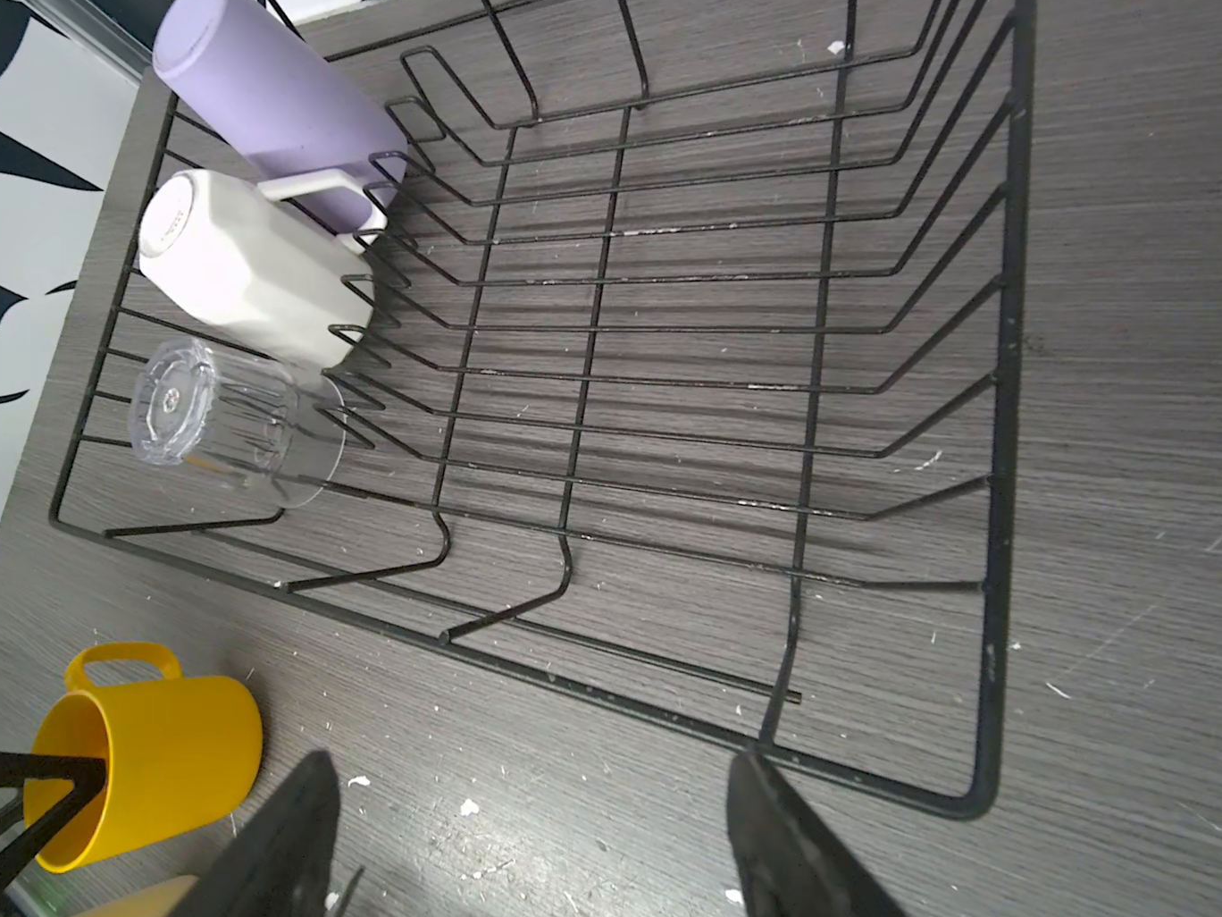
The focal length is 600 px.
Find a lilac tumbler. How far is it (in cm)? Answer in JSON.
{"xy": [261, 86], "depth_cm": 31.4}
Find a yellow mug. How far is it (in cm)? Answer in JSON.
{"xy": [177, 730], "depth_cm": 32.9}
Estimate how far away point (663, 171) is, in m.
0.344
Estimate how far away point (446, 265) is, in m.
0.392
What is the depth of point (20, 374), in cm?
62.9
